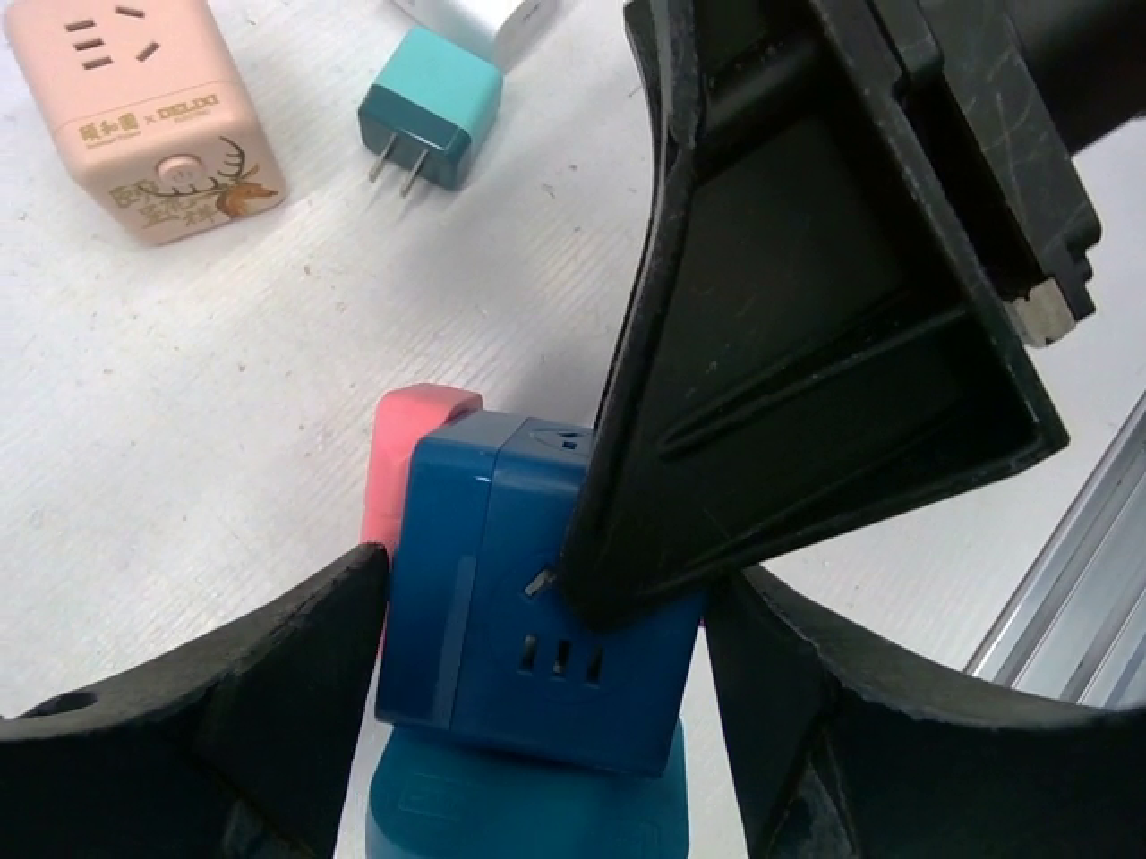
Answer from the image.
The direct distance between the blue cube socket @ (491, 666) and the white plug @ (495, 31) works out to nine inches.
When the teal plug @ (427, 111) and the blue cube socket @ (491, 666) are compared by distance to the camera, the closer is the blue cube socket.
